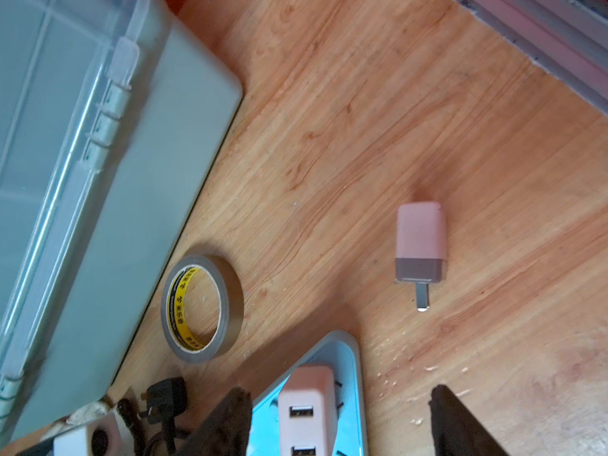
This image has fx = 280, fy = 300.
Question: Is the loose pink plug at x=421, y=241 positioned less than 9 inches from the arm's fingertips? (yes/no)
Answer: yes

